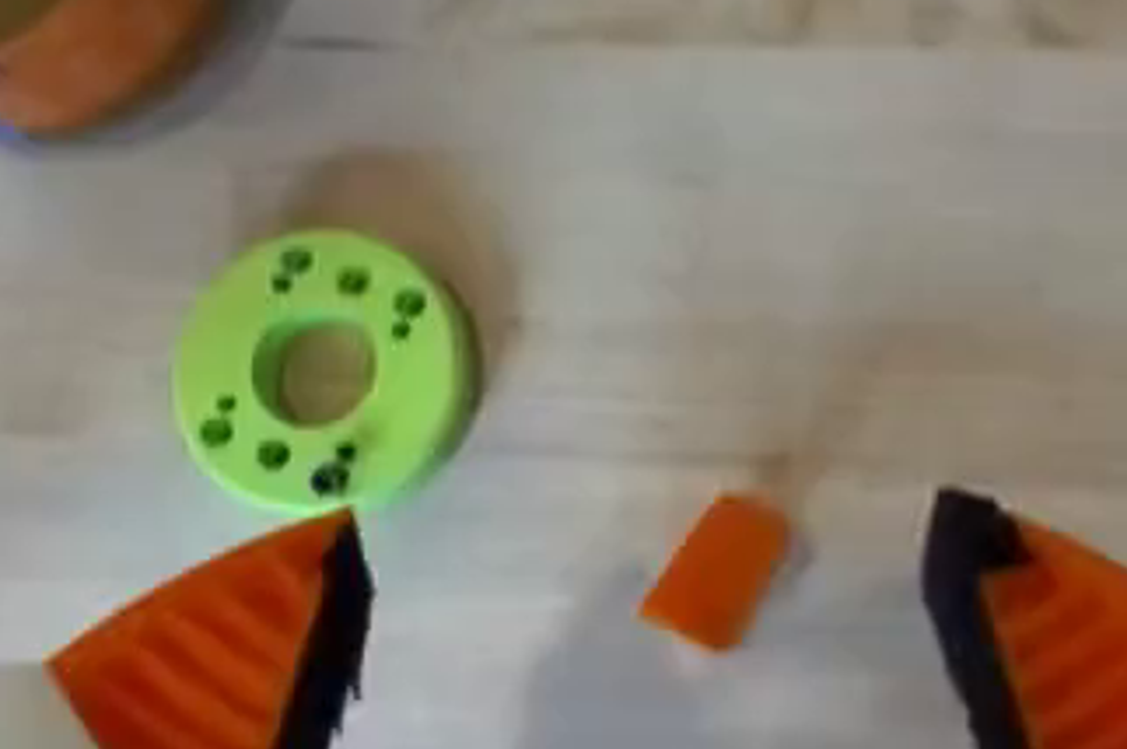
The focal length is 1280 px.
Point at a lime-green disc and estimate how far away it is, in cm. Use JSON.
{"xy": [309, 281], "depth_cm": 39.7}
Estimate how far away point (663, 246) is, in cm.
40.7
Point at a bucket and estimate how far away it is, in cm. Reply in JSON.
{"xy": [68, 33], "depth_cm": 36.3}
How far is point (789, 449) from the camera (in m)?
0.390
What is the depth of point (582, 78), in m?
0.422
